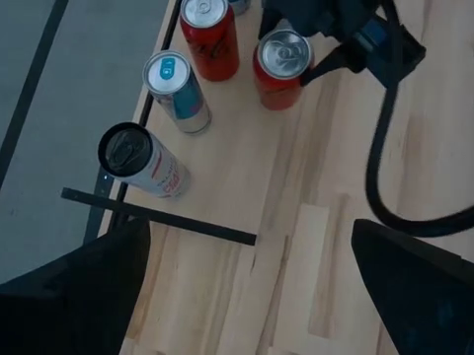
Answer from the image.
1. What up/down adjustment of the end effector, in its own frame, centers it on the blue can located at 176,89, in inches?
You'd move 1.2 in up.
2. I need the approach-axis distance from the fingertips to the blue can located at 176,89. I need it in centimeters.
It's 25.0 cm.
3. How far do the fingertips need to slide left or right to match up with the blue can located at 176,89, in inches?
Approximately 2.7 in left.
